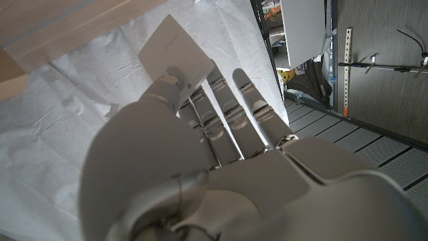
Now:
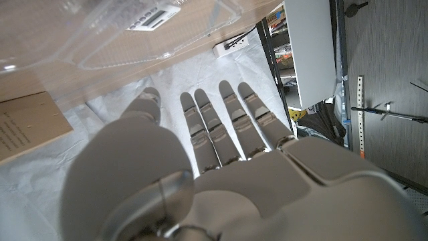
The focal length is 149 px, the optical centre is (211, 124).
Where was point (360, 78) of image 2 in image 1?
[349, 30]
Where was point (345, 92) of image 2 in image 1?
[333, 47]
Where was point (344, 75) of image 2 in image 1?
[333, 28]
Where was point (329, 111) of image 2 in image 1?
[317, 70]
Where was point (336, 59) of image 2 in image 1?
[326, 11]
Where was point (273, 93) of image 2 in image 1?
[258, 44]
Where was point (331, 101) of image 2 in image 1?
[319, 59]
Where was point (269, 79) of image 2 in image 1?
[255, 28]
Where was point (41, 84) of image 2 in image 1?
out of view
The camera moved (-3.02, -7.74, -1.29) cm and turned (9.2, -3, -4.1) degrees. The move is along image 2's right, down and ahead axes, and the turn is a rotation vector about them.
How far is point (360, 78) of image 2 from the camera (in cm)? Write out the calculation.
Same point in image 1: (349, 30)
Lens distortion: small, but non-square pixels can throw off triangulation
Depth ≈ 151.5 cm
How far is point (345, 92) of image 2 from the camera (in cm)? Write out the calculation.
Same point in image 1: (333, 47)
Lens distortion: small, but non-square pixels can throw off triangulation
Depth ≈ 171.3 cm
